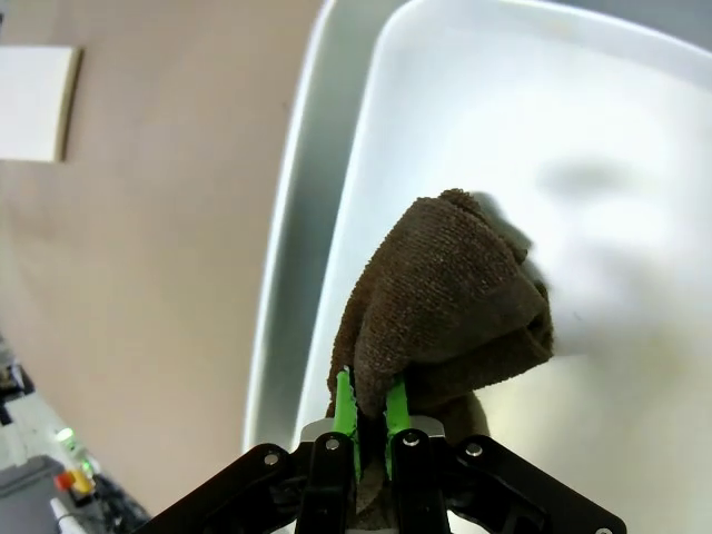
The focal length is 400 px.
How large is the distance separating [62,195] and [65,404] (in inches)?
9.89

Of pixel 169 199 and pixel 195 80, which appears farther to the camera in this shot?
pixel 169 199

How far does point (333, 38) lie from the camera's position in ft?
0.467

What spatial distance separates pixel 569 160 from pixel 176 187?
0.676 feet

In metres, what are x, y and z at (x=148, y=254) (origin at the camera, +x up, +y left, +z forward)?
(0.013, 0.137, 0.244)

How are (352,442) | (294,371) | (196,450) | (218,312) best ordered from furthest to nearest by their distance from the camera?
(196,450), (218,312), (294,371), (352,442)

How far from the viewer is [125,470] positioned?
0.329 metres

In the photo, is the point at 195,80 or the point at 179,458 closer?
the point at 195,80

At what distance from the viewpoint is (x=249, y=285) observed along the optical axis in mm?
206

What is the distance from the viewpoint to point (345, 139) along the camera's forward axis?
0.540 feet

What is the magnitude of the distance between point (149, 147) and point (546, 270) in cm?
23.7

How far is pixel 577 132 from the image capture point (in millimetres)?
127

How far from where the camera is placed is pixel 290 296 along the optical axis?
176 mm

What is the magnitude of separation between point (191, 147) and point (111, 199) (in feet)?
0.323

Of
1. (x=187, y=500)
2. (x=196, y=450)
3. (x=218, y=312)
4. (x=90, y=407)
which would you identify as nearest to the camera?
(x=187, y=500)

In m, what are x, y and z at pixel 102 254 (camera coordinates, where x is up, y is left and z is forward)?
(0.016, 0.196, 0.273)

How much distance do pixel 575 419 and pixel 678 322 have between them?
2.26 inches

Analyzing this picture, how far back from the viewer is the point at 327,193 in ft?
0.556

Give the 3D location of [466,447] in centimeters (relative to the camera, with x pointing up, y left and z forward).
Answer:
(-4.3, -2.8, 9.3)

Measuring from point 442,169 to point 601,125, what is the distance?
2.55 inches

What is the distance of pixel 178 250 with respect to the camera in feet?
0.751

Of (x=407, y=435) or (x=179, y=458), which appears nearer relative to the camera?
(x=407, y=435)

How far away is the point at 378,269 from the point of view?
0.428 ft
